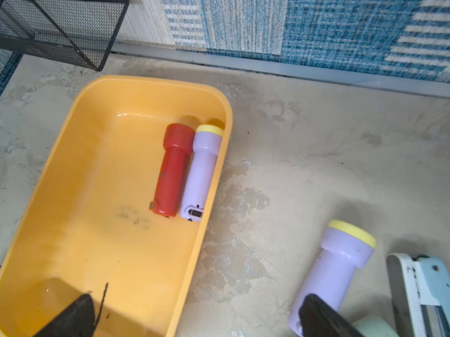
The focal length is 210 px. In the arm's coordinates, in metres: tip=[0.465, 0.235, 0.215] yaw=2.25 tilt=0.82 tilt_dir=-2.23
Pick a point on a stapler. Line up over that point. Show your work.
Stapler: at (433, 326)
Going straight down, the gripper lands at: (236, 281)
Gap right in the image ≈ 0.184 m
Gap up in the image ≈ -0.032 m
Image right, in the arm's axes = (cos(yaw), sin(yaw)) = (cos(2.25), sin(2.25)) = (-0.628, 0.778)
Image up, in the arm's axes = (-sin(yaw), cos(yaw)) = (-0.778, -0.628)
Move = gap right · image right + gap up · image up = 0.184 · (-0.628, 0.778) + (-0.032) · (-0.778, -0.628) = (-0.091, 0.163) m
Goal = tip + move = (0.465, 0.235) + (-0.091, 0.163) = (0.374, 0.398) m
Length of the move = √((-0.091)² + 0.163²) = 0.187 m
Lined up before the move (within 0.02 m)? 0.187 ≥ 0.02, so no
